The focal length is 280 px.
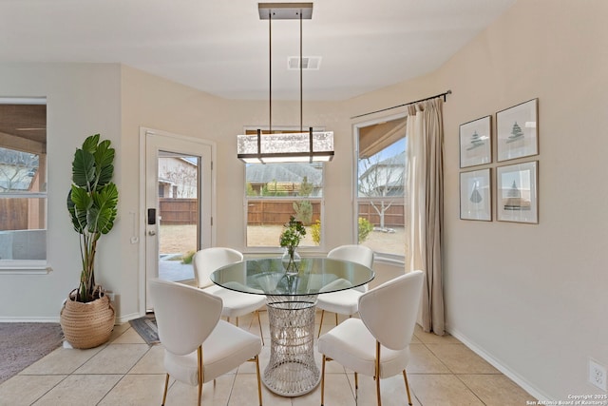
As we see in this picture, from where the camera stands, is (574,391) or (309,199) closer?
(574,391)

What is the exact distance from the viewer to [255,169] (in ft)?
12.3

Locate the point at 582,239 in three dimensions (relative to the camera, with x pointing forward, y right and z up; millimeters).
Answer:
(1611, 1595, -207)

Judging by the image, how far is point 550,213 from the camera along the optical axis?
1800 mm

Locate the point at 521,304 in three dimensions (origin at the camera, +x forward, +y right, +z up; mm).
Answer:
(2010, 1549, -725)

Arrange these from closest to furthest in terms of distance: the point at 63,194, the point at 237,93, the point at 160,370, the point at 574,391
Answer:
the point at 574,391 → the point at 160,370 → the point at 63,194 → the point at 237,93

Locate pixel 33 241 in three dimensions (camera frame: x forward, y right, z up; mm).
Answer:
(3039, -2917, -420)

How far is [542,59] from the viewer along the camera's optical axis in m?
1.83

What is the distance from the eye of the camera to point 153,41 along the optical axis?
250 centimetres

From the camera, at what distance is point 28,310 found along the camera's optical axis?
2.96 meters

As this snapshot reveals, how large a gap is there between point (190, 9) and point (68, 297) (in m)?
2.78

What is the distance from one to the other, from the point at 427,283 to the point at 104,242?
3.32 metres

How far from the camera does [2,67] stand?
2.97 metres

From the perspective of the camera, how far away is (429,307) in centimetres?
281

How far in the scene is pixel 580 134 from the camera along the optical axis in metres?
1.63

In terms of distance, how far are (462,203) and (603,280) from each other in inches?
45.8

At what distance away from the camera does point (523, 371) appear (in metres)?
1.98

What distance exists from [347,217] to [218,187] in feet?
5.63

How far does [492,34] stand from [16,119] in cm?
474

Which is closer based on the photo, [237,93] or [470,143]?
[470,143]

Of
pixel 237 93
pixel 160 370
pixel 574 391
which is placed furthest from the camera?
pixel 237 93

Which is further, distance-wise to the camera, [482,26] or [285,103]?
[285,103]

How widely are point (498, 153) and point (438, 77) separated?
1.20m
